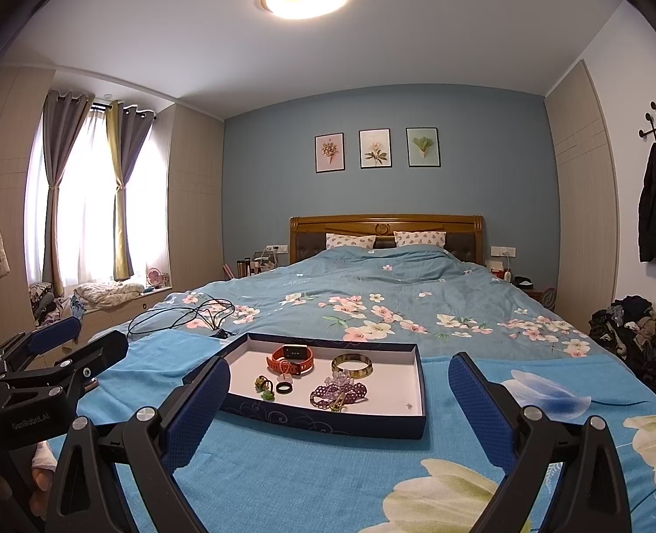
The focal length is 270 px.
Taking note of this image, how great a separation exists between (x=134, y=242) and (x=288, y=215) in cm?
162.1

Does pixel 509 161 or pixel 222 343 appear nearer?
pixel 222 343

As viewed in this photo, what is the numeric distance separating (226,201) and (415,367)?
10.067 ft

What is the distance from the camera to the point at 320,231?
252.9 cm

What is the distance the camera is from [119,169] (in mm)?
1883

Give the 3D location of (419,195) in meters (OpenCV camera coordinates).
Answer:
(0.820, -0.648, 2.287)

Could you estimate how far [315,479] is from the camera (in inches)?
7.15

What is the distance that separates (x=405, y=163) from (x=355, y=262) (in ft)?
3.648

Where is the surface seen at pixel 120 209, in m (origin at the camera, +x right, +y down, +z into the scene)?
(-1.962, -0.574, 1.963)

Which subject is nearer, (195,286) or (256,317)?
(256,317)

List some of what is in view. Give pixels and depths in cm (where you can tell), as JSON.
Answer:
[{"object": "blue flowered towel", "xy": [315, 484], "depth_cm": 17.5}, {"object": "orange smartwatch", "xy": [291, 359]}, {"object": "shallow dark-blue box", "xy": [319, 421], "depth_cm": 24.6}, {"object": "striped bangle", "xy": [352, 364]}, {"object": "black ring", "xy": [284, 388]}, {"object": "black cable", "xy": [183, 315]}]

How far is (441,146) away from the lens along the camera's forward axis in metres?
2.158

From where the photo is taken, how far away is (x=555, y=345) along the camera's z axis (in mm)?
523

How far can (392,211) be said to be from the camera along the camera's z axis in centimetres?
238.5

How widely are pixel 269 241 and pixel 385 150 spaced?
4.914 ft

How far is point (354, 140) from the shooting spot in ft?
7.922

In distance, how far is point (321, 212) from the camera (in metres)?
2.608

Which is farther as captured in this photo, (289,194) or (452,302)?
(289,194)
